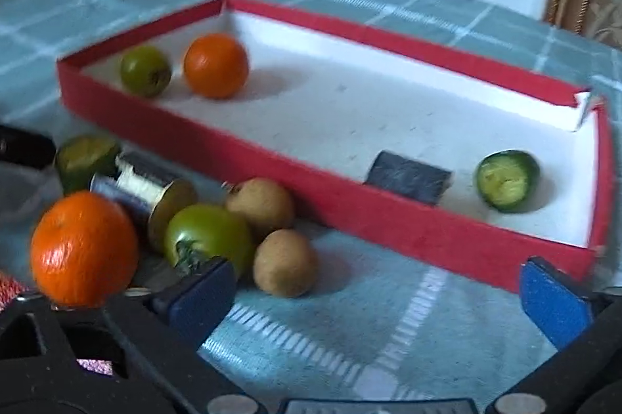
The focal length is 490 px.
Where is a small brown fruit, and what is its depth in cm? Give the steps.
Position in the image: (285, 260)
Opposite edges: (254, 258), (317, 268)
Apparent size = √((317 - 254)² + (268 - 258)²) = 64 px
Actual size ≈ 2.4 cm
Depth = focal length · actual size / apparent size = 490 · 2.4 / 64 = 18.4 cm
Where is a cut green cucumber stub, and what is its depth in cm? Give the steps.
Position in the image: (508, 178)
Opposite edges: (487, 203), (525, 152)
Apparent size = √((525 - 487)² + (203 - 152)²) = 64 px
Actual size ≈ 3.3 cm
Depth = focal length · actual size / apparent size = 490 · 3.3 / 64 = 25.3 cm
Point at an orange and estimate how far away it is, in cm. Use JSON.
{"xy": [85, 240], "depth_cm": 14.4}
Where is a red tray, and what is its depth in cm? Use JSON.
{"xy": [336, 92], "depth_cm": 33.8}
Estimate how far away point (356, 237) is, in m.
0.22
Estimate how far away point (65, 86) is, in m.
0.25
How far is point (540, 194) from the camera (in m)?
0.27
